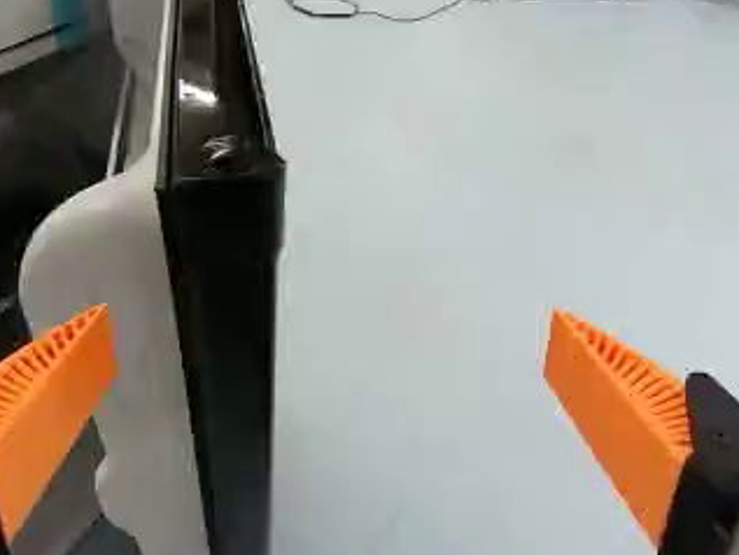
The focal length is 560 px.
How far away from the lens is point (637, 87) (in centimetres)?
213.4

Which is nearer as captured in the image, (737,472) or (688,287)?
(737,472)

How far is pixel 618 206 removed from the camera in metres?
1.57

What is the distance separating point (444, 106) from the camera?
184.1 cm

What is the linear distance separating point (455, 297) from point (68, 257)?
1071mm

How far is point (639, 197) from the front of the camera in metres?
1.62

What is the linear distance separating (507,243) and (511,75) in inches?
39.22

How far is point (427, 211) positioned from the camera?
1.43 metres

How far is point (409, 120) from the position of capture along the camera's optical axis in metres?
1.74

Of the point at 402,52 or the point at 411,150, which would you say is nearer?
the point at 411,150

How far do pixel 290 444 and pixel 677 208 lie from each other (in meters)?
1.27

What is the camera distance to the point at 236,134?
16.7 cm

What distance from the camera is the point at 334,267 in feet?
4.07

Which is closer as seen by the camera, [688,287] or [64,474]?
[64,474]

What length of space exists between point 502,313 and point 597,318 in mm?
215

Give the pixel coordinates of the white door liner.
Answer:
(145, 395)

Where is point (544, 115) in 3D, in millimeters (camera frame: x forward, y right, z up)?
(1880, 599, 556)

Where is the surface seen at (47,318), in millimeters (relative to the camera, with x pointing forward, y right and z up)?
(227, -133, -17)
